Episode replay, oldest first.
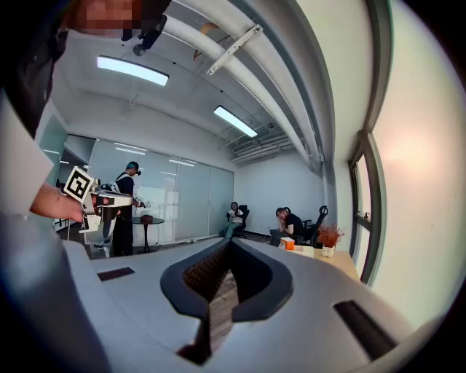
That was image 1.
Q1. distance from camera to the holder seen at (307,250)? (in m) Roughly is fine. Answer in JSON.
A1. {"estimate_m": 0.7}

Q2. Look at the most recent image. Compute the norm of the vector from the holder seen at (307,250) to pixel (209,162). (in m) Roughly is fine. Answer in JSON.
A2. {"estimate_m": 3.5}

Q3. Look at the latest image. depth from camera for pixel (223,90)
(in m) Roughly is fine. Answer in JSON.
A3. {"estimate_m": 1.8}

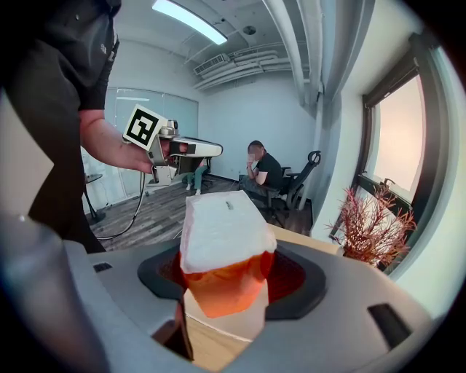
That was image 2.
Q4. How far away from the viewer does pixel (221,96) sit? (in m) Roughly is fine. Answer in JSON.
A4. {"estimate_m": 2.5}

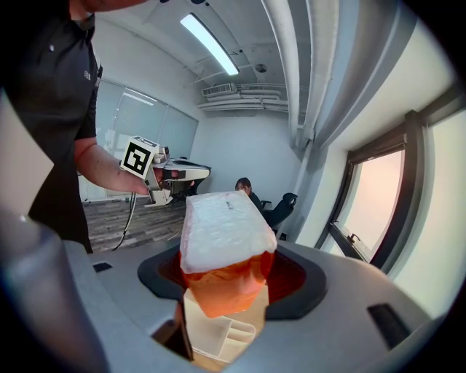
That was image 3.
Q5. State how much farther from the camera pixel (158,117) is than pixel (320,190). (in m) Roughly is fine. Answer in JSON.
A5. {"estimate_m": 1.0}

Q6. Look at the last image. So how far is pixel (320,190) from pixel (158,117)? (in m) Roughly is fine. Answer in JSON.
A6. {"estimate_m": 3.4}

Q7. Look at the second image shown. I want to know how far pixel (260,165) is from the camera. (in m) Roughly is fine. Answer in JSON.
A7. {"estimate_m": 1.2}

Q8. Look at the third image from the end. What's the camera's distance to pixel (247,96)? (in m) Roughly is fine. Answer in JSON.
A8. {"estimate_m": 1.9}

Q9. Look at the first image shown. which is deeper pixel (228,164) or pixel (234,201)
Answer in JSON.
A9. {"estimate": "pixel (228,164)"}

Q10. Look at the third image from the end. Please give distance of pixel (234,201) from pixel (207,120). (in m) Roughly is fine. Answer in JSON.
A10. {"estimate_m": 2.6}

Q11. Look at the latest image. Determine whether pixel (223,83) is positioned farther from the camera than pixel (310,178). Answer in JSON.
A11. {"estimate": true}

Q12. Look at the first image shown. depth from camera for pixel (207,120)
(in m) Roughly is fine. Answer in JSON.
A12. {"estimate_m": 2.9}

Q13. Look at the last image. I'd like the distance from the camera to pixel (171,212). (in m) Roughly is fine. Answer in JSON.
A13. {"estimate_m": 2.1}

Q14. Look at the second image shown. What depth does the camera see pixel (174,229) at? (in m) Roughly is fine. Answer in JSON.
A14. {"estimate_m": 1.3}

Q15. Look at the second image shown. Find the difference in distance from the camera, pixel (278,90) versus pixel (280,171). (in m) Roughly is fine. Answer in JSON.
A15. {"estimate_m": 0.6}

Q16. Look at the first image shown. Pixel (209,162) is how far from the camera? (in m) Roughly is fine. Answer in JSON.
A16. {"estimate_m": 3.6}

